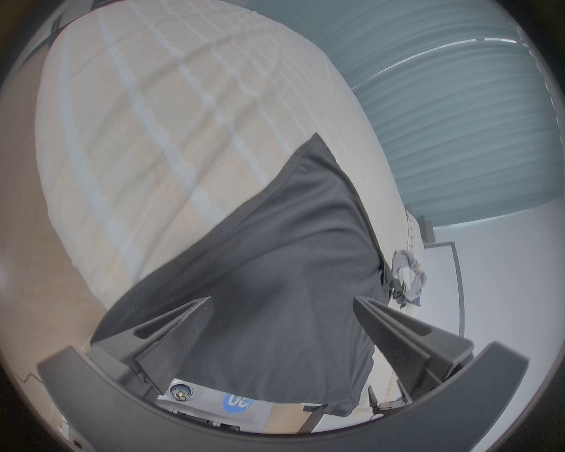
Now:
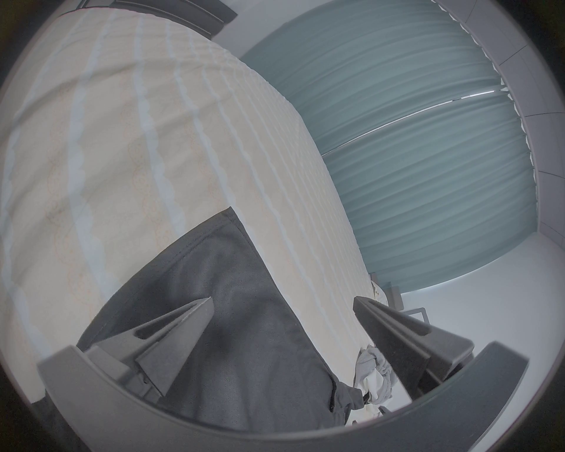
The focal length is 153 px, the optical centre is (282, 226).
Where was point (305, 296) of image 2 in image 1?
[356, 179]
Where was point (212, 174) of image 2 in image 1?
[300, 101]
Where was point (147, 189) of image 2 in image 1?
[281, 104]
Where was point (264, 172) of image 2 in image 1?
[320, 101]
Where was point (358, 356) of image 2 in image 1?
[394, 255]
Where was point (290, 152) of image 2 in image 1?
[329, 88]
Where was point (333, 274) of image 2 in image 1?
[372, 179]
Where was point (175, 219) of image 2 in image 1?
[295, 118]
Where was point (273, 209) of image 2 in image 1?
[330, 123]
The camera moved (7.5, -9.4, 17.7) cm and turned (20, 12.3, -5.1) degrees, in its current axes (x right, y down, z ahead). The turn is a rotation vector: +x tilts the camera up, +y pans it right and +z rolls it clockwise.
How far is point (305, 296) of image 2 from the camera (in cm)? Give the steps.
Same point in image 1: (356, 179)
Lens distortion: too large to triangulate
Depth ≈ 25.8 cm
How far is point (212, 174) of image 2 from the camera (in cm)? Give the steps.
Same point in image 1: (300, 101)
Lens distortion: too large to triangulate
Depth ≈ 17.2 cm
